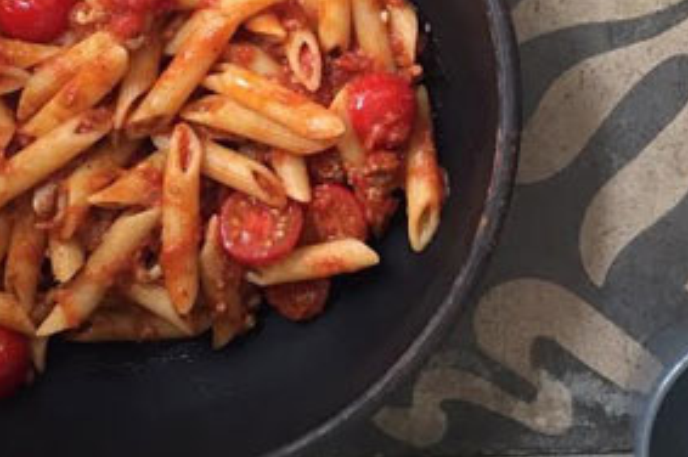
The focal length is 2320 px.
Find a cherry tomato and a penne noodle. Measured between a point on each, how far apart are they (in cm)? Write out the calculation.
Cherry tomato: at (258, 229), depth: about 77.5 cm
Penne noodle: at (181, 217), depth: about 76.2 cm
Gap in the image plane: about 2.4 cm
Depth gap = 77.5 - 76.2 = 1.3 cm
Total distance = sqrt(gap in the image plane^2 + depth gap^2) = sqrt(2.4^2 + 1.3^2) = 2.7 cm
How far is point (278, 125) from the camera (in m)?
0.769
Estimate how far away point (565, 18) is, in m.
0.853
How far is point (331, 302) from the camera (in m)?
0.806
